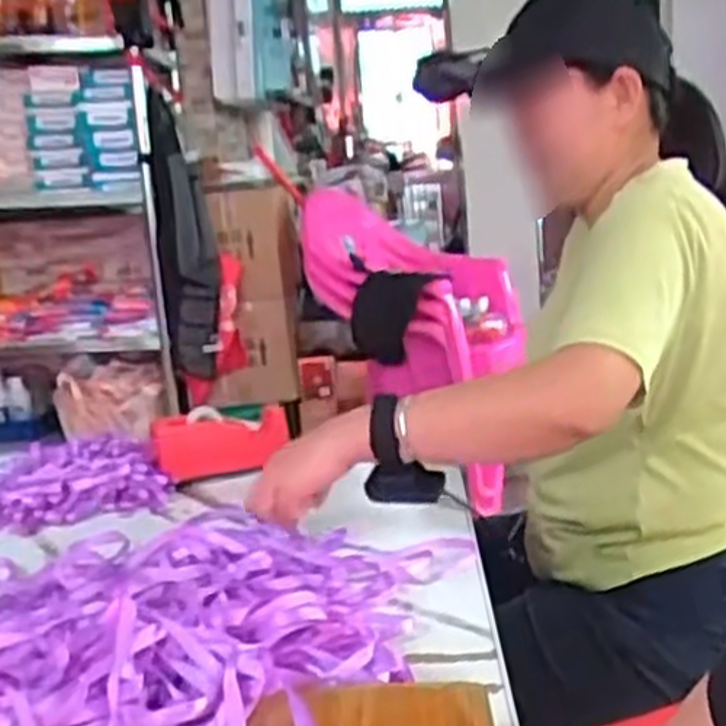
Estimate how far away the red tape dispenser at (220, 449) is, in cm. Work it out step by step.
Edge pixels: (153, 453), (289, 435)
True size ≈ 15.5 cm
Apparent size = sqrt((289 - 153)^2 + (453 - 435)^2) = 137 px
Focal length ≈ 1010 px
Depth = focal length * true size / apparent size = 1010 * 15.5 / 137 = 114.3 cm
